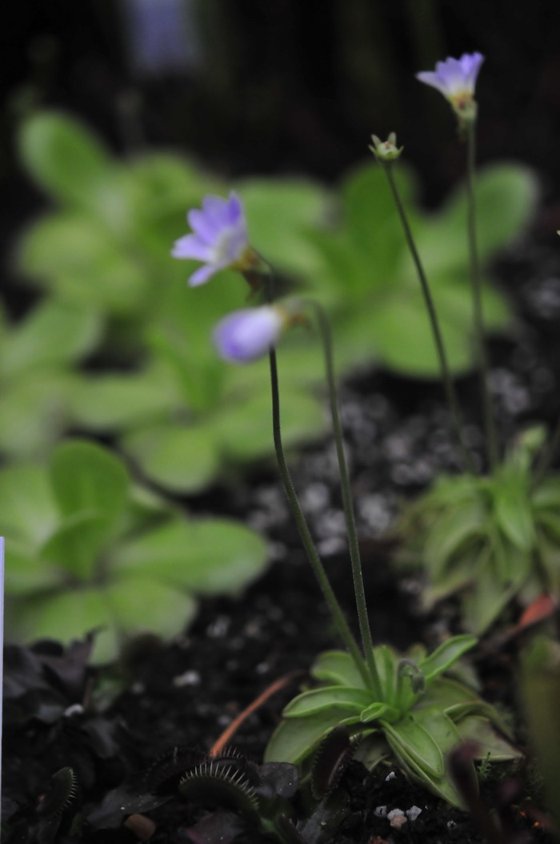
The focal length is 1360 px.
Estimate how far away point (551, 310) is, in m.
0.490
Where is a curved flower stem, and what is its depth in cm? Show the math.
Location: (298, 511)
Opposite edges: (262, 278), (370, 686)
Size in the image = √((370 - 262)² + (686 - 278)²) = 422 px
Actual size ≈ 9.4 cm
Depth = focal length × actual size / size in the image = 1360 × 9.4 / 422 = 30.3 cm
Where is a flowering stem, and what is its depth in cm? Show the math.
Location: (349, 504)
Opposite edges: (319, 305), (376, 697)
Size in the image = √((376 - 319)² + (697 - 305)²) = 396 px
Actual size ≈ 8.5 cm
Depth = focal length × actual size / size in the image = 1360 × 8.5 / 396 = 29.2 cm
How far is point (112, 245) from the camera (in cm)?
51.1
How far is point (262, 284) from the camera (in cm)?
28.3
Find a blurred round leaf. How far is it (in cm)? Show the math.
Location: (197, 556)
Opposite edges: (115, 556), (266, 556)
Size in the image = 266 - 115 = 151 px
Actual size ≈ 4.2 cm
Depth = focal length × actual size / size in the image = 1360 × 4.2 / 151 = 37.8 cm
